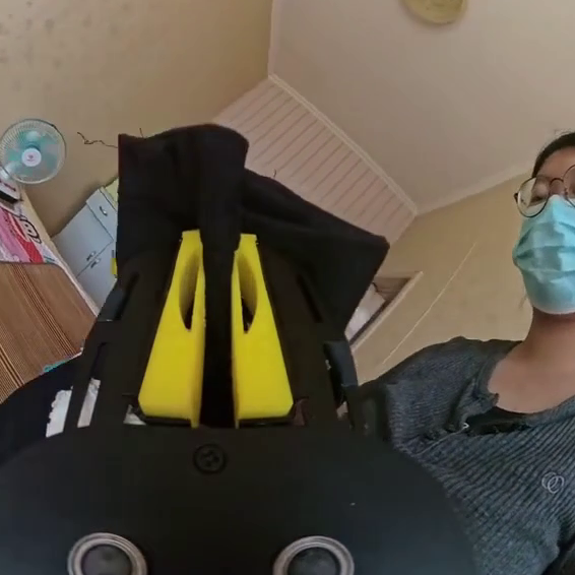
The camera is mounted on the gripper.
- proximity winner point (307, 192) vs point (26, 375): point (26, 375)
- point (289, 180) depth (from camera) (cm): 345
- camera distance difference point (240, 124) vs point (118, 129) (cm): 127
